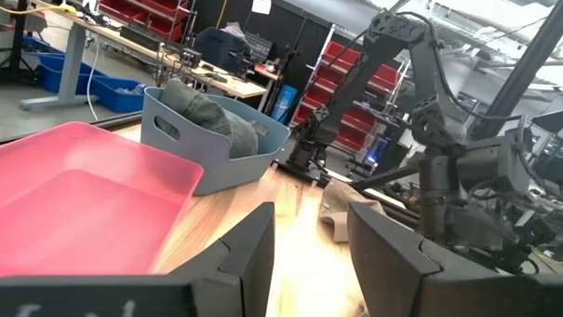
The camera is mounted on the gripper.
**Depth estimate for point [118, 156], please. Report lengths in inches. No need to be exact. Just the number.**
17

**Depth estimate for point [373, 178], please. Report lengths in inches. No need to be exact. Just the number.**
31

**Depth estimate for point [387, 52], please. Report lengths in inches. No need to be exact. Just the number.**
24

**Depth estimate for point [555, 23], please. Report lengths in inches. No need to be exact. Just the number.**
25

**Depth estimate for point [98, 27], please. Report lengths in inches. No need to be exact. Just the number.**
84

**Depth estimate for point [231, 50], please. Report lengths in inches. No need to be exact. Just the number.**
104

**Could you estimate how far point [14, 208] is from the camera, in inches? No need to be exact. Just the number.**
12

